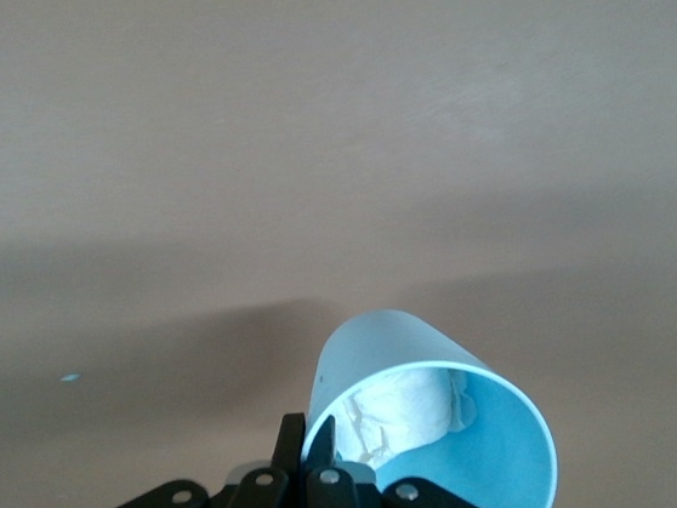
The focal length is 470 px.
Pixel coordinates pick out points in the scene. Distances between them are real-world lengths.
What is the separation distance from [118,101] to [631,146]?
0.321m

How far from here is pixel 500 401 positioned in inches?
6.76

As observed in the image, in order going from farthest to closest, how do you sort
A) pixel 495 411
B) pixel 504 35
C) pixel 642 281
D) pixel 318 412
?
pixel 642 281 > pixel 504 35 > pixel 495 411 > pixel 318 412

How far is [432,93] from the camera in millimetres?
286

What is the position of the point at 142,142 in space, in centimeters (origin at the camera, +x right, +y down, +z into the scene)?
(-11.1, -6.3, 26.6)

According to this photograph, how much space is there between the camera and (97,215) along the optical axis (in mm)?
269

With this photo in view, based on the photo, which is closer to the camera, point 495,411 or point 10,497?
point 495,411

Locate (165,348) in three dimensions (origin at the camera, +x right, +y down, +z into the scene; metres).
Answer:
(-0.106, 0.058, 0.287)

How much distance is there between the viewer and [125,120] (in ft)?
0.863

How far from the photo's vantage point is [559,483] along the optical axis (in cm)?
34.6

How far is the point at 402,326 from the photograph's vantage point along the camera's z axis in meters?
0.204

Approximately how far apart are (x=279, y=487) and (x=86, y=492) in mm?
253

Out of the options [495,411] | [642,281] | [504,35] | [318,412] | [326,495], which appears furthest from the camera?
[642,281]

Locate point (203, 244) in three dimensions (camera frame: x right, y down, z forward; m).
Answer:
(-0.080, -0.006, 0.280)

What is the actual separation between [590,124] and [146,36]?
0.274 metres

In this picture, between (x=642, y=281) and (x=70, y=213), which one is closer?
(x=70, y=213)

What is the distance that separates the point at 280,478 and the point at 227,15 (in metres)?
0.244

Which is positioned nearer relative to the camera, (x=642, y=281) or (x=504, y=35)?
(x=504, y=35)

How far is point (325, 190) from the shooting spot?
0.938 ft

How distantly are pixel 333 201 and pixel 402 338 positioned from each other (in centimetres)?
13.4

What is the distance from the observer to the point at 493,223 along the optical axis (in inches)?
12.01

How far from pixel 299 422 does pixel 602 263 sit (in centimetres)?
26.4

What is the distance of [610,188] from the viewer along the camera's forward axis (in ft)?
1.028
